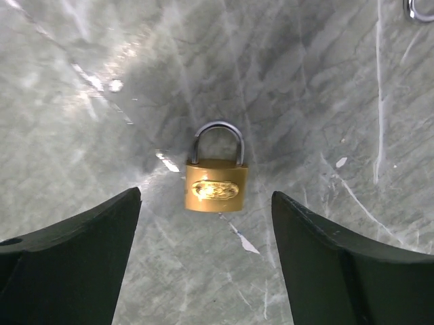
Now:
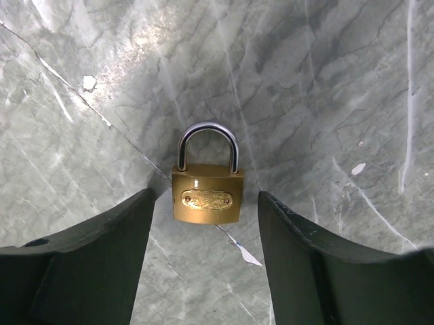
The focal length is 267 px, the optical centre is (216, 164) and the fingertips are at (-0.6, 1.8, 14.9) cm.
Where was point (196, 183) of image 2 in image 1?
[206, 175]
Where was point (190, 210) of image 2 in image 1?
[199, 200]
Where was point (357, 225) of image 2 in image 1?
[340, 212]
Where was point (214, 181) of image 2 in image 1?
[222, 173]
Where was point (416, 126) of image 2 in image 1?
[386, 126]
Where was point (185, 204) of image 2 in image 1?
[195, 194]
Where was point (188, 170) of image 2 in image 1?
[200, 164]
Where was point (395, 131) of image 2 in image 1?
[370, 130]
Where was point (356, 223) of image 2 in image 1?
[340, 210]
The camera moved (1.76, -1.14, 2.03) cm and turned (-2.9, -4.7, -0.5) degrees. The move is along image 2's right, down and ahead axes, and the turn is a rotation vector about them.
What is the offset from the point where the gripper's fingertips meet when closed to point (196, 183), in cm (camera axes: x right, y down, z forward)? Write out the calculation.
Match in image 1: (206, 175)
Lens distortion: small
With the camera's turn undone = (206, 175) rotated by (2.9, 4.7, 0.5) degrees = (228, 161)
Disparity in x = 228 - 196 = 32 px
Pixels from centre = 228 - 216 = 12 px
Depth = (focal length × move right - pixels from centre × move ahead) / disparity = (267 × 1.76 - 12 × 2.03) / 32 = (469.92 - 24.36) / 32 = 445.56 / 32 = 13.9 cm
Right of the camera = (x - centre x) × depth / focal length = (196 - 216) × 13.9 / 267 = -1.0 cm
Down from the camera = (y - centre y) × depth / focal length = (183 - 164) × 13.9 / 267 = 1.0 cm
From the fingertips = (right, down, depth) - fingertips = (-1.0, 1.0, 13.9) - (-0.6, 1.8, 14.9) = (-0.4, -0.8, -1.0) cm
Between the fingers? maybe
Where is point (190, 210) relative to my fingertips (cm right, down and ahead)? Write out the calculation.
Match in image 1: (199, 200)
Lens distortion: small
With the camera's turn undone = (199, 200) rotated by (2.9, 4.7, 0.5) degrees = (221, 186)
Disparity in x = 221 - 190 = 31 px
Pixels from centre = 221 - 216 = 5 px
Depth = (focal length × move right - pixels from centre × move ahead) / disparity = (267 × 1.76 - 5 × 2.03) / 31 = (469.92 - 10.15) / 31 = 459.77 / 31 = 14.8 cm
Right of the camera = (x - centre x) × depth / focal length = (190 - 216) × 14.8 / 267 = -1.4 cm
Down from the camera = (y - centre y) × depth / focal length = (210 - 164) × 14.8 / 267 = 2.5 cm
From the fingertips = (right, down, depth) - fingertips = (-1.4, 2.5, 14.8) - (-0.6, 1.8, 14.9) = (-0.8, 0.7, -0.1) cm
Between the fingers? yes
